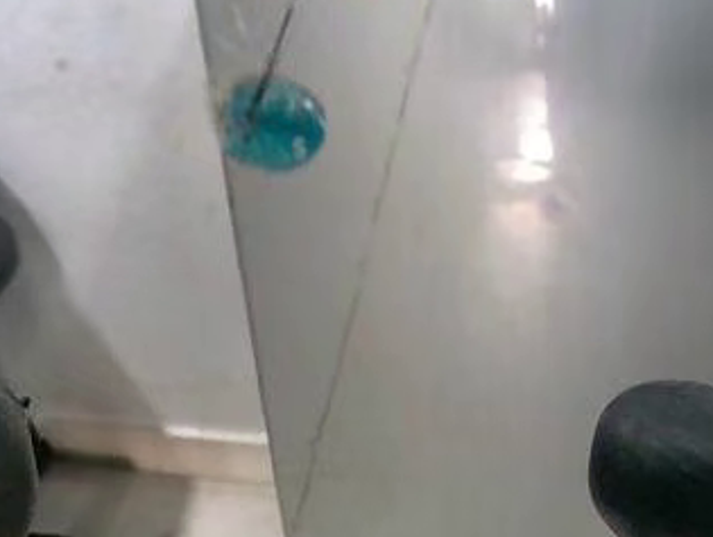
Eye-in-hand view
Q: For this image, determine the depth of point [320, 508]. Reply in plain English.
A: Point [320, 508] sits about 76.1 cm away.
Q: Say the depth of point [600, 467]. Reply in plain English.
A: It's roughly 10.5 cm from the lens.
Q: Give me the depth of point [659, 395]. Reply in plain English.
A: Point [659, 395] sits about 10.1 cm away.
